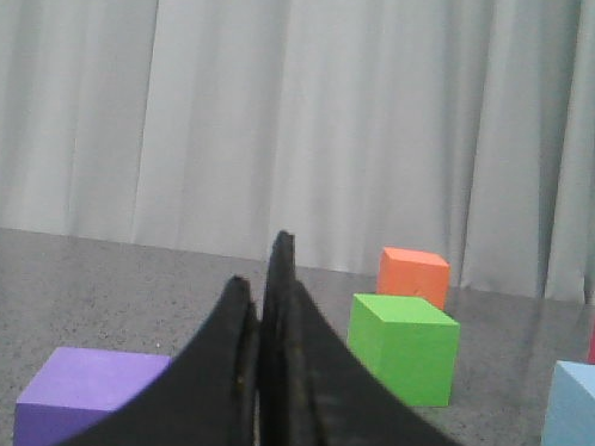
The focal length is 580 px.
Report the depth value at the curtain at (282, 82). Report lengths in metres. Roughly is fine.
0.75
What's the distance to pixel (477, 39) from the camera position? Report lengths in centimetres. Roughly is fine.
75
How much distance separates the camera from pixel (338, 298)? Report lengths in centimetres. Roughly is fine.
67
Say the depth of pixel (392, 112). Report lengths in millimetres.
759
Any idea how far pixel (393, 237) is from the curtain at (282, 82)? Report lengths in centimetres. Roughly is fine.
25
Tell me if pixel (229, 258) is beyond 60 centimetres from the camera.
yes
